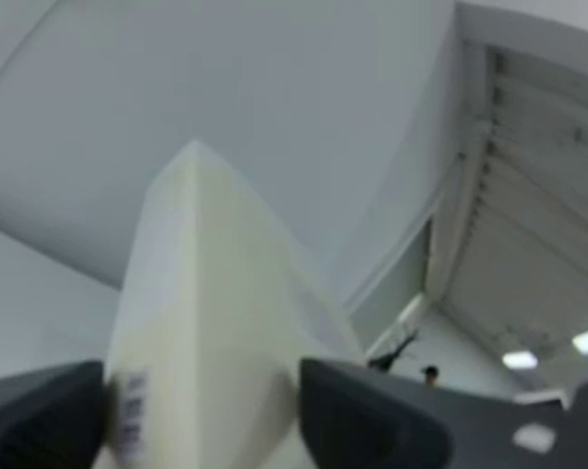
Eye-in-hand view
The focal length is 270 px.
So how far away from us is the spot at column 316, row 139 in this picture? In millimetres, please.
That's 789 mm.
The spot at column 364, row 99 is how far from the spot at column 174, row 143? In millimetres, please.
Around 633 mm.
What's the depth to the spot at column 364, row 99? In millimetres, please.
Approximately 850 mm.
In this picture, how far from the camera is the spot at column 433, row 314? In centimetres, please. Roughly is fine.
455 cm, roughly.
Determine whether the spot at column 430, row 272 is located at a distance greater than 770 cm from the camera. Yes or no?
no
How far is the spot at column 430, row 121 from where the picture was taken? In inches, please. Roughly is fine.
Around 50 in.
